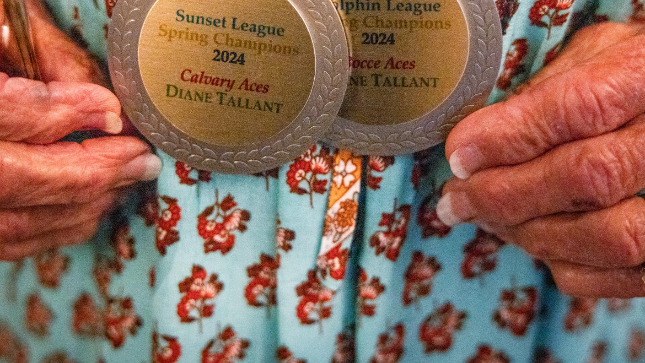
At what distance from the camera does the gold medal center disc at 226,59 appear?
approximately 20.3 cm
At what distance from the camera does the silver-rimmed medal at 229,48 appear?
approximately 20.2 cm
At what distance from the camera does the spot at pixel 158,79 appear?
approximately 20.6 cm
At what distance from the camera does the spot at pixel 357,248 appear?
approximately 23.8 cm
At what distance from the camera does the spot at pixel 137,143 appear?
approximately 21.7 cm
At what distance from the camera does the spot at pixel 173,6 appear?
approximately 20.1 cm
